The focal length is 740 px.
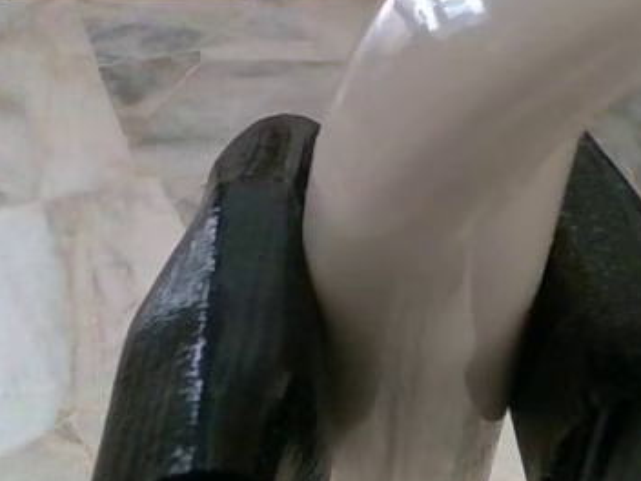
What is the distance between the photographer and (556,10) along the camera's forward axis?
7.7cm

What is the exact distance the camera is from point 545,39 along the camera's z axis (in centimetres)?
7.9

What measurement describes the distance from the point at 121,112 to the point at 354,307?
3.965 ft

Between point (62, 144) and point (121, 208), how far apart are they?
172mm

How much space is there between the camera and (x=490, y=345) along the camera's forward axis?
7.0 cm

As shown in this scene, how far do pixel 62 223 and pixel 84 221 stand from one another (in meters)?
0.029

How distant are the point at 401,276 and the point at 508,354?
0.049 feet

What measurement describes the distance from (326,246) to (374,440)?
0.084ft

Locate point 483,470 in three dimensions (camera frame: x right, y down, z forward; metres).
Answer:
(0.020, 0.028, 0.094)

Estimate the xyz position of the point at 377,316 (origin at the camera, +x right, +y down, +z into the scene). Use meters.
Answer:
(0.005, 0.007, 0.067)

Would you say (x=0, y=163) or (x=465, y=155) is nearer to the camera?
(x=465, y=155)

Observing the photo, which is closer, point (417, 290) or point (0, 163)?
point (417, 290)

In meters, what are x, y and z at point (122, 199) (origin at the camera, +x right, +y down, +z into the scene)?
(-0.289, -0.061, 1.078)

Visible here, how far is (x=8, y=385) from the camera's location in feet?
2.859

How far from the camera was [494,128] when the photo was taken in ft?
0.276

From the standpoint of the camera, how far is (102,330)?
0.930m

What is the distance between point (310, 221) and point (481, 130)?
0.089 feet

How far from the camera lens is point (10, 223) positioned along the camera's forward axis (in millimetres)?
1024

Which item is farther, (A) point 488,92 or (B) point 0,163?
(B) point 0,163

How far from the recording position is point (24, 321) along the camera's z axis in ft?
3.033

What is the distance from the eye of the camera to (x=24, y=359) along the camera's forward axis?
2.930 ft
